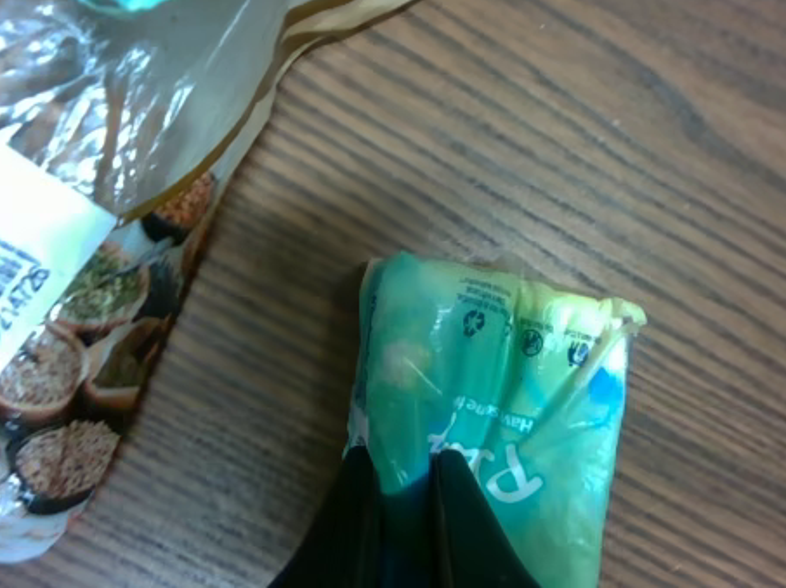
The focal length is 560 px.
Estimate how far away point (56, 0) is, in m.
0.07
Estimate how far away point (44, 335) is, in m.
0.08
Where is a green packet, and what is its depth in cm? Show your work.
Location: (495, 351)
Opposite edges: (353, 405), (614, 452)
Size in the image = √((614 - 353)² + (452 - 405)²) = 265 px
Real size ≈ 4.7 cm
Distance from the camera = focal length · real size / size in the image = 560 · 4.7 / 265 = 9.9 cm
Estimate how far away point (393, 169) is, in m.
0.12
